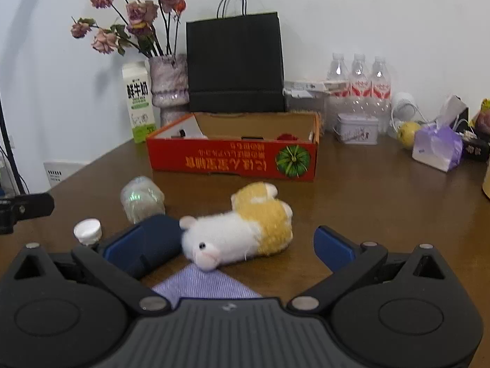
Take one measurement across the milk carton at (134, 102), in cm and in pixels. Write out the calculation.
Actual size ≈ 7.2 cm
Edges: (126, 104), (151, 100)
Apparent size = sqrt((151 - 126)^2 + (104 - 100)^2) = 25 px
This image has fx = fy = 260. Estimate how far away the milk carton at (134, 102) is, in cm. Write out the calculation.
Distance = focal length * actual size / apparent size = 260 * 7.2 / 25 = 74.9 cm
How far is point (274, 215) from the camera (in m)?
0.260
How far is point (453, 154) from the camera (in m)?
0.402
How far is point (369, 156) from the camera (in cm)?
52.0
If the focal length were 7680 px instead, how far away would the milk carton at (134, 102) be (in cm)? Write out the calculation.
Distance = focal length * actual size / apparent size = 7680 * 7.2 / 25 = 2211.8 cm
